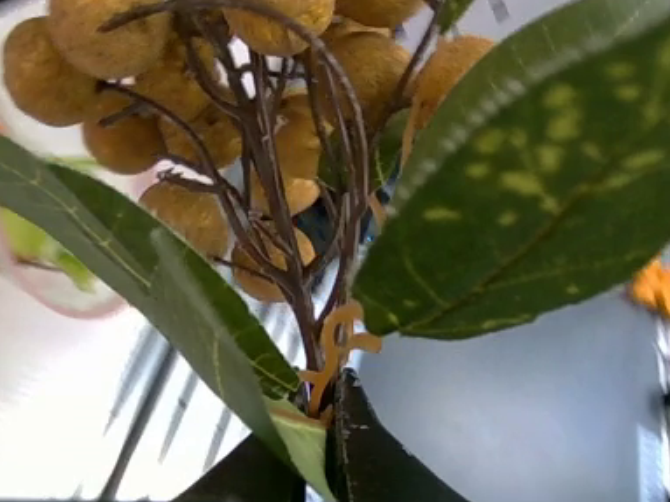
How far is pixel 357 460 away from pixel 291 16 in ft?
0.255

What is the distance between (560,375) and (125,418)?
422mm

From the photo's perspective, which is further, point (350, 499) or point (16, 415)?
point (16, 415)

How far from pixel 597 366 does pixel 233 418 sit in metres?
0.414

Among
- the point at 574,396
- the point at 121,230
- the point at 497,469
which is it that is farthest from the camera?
the point at 574,396

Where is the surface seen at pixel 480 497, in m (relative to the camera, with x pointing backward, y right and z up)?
(-0.521, 0.114, -0.193)

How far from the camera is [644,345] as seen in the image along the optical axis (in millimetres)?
751

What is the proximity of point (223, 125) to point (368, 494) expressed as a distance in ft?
0.312

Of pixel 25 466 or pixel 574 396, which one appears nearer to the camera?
pixel 25 466

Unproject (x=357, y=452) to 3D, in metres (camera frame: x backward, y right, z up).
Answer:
(-0.095, 0.003, -0.028)

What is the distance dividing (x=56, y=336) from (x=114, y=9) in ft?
1.022

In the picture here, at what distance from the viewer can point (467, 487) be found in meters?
0.519

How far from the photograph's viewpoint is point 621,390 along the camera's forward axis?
68.7 cm

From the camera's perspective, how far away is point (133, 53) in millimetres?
134

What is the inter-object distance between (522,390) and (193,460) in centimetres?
32.0

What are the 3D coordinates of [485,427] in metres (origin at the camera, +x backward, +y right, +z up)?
(-0.558, 0.126, -0.146)

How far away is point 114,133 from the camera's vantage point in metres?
0.155

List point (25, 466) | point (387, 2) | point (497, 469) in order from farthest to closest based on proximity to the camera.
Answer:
point (497, 469)
point (25, 466)
point (387, 2)

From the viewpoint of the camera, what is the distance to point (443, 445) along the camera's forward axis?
0.523 meters

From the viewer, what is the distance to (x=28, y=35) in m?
0.140

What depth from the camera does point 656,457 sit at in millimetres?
669

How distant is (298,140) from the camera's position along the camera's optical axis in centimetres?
14.9
